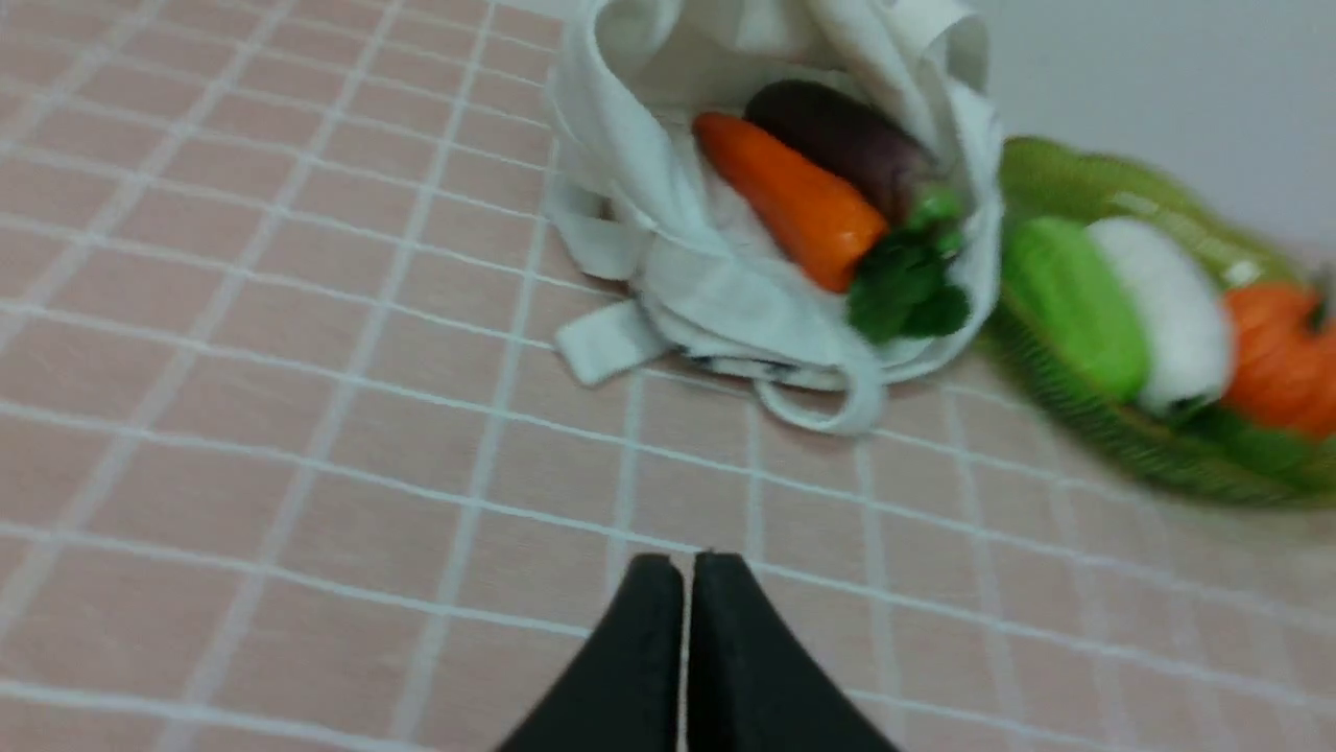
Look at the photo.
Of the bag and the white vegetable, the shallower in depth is the bag.
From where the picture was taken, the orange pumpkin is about 17.4in away.
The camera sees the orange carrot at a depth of 15.6in.
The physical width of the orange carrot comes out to 1.3in.
